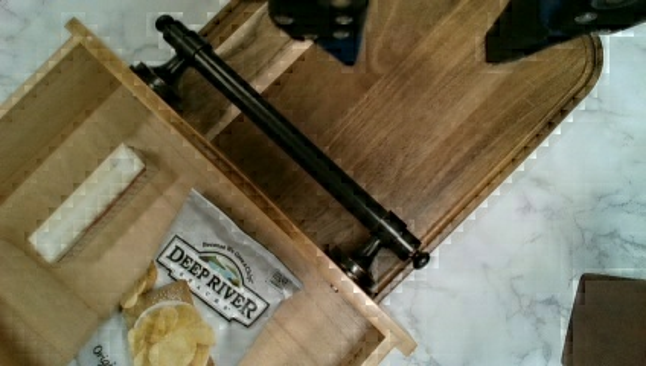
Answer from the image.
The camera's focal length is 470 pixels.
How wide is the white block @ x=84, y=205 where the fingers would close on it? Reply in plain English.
I'd estimate 30 mm.
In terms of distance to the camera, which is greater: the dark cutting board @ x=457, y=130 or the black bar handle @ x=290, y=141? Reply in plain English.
The dark cutting board.
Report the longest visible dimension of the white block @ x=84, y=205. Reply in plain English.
It's about 112 mm long.
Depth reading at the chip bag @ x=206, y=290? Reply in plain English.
The chip bag @ x=206, y=290 sits about 390 mm away.
